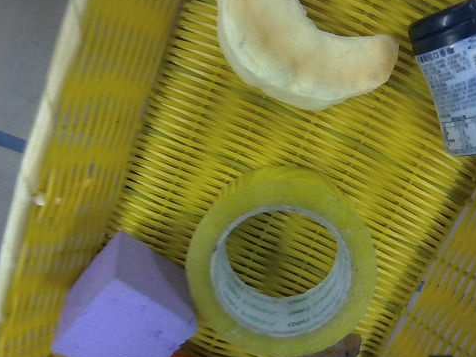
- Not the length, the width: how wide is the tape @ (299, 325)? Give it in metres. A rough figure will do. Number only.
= 0.11
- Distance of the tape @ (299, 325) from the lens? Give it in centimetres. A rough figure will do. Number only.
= 29
